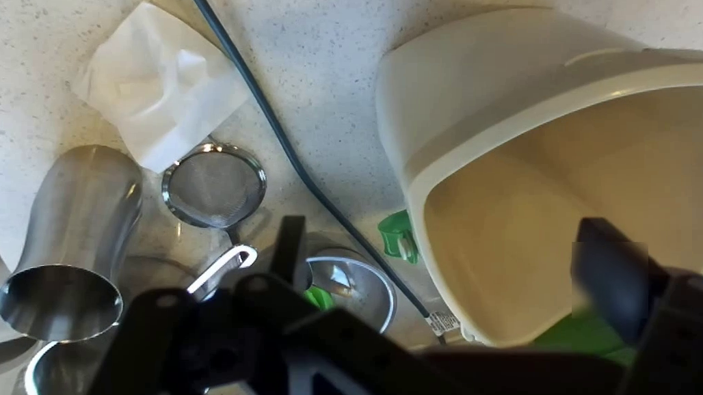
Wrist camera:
Seen from the camera, the point at [538, 356] lies at a depth of 9.7 centimeters.
The point at [425, 376] has a depth from the camera of 8.0 centimeters.
The point at [70, 333] is at a depth of 37.3 centimeters.
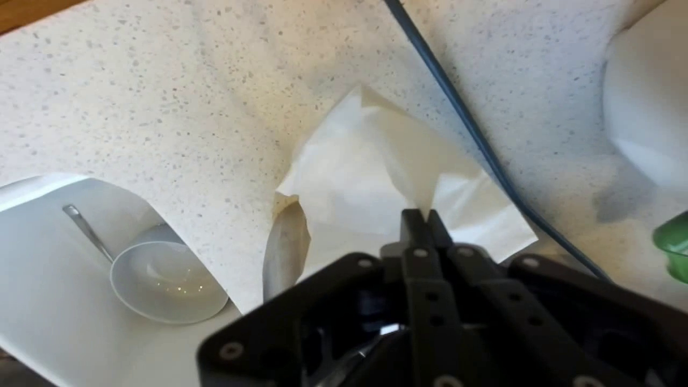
Seen from the camera, the point at [617, 218] lies at a depth of 40.8 centimeters.
The point at [158, 311] has a depth from the camera of 64.2 centimeters.
The point at [115, 238] is at a depth of 63.0 centimeters.
